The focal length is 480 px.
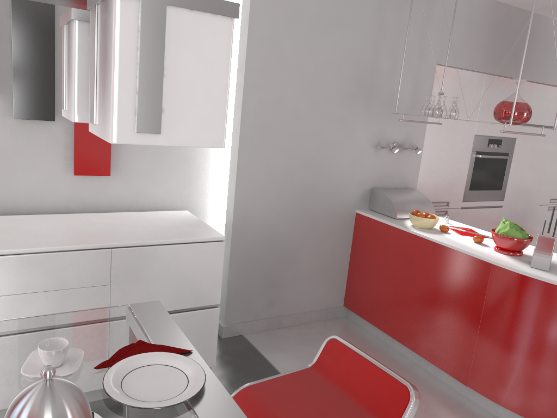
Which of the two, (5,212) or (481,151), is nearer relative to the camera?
(5,212)

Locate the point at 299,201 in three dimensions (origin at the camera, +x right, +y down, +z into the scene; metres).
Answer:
(0.15, -0.06, 3.41)

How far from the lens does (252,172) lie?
10.4ft

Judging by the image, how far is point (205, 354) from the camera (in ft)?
9.02

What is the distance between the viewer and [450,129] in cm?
401

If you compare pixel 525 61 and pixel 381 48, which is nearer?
pixel 381 48

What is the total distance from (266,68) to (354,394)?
7.01 ft

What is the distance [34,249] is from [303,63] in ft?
6.46

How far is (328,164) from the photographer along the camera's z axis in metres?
3.46

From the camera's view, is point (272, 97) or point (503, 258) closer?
point (503, 258)

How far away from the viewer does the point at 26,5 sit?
8.04ft

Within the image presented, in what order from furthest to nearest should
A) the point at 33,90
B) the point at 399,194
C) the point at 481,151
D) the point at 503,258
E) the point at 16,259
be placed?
the point at 481,151 → the point at 399,194 → the point at 503,258 → the point at 33,90 → the point at 16,259

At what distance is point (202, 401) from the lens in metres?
1.00

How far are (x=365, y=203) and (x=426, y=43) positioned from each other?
1294mm

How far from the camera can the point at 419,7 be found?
3541mm

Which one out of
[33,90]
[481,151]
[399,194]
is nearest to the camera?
[33,90]

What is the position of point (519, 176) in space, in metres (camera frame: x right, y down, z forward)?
(2.32, -0.31, 4.65)

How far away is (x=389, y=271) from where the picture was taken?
3401mm

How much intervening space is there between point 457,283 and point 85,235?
6.97 feet

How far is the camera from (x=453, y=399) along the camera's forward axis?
288cm

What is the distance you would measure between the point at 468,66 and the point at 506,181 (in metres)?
1.25

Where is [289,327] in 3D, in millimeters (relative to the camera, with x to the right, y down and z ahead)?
(83, 884, 3589)

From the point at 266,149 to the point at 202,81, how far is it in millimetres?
2787
